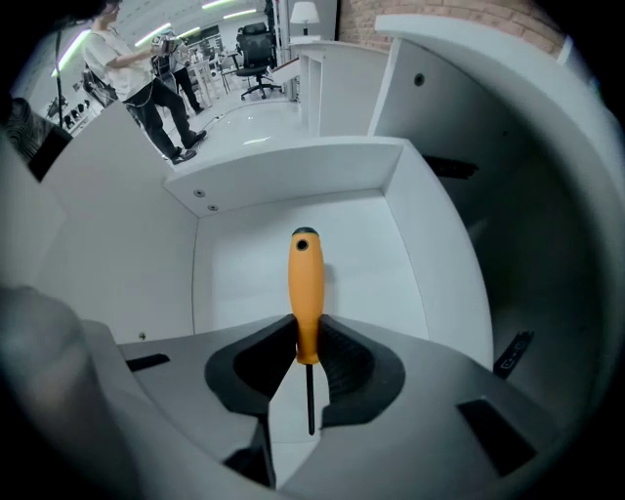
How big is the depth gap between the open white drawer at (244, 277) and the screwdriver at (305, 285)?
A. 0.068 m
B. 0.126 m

A

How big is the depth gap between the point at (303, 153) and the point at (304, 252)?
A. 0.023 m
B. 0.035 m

B

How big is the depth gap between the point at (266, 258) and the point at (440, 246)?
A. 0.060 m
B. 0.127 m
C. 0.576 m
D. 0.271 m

A

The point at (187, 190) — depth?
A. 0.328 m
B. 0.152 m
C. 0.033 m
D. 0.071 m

B

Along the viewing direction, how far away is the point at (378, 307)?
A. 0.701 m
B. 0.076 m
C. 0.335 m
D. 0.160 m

D

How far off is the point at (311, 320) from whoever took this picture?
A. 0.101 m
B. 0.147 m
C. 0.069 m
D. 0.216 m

A

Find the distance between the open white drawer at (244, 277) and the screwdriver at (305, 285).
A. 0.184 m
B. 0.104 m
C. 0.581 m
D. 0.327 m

B

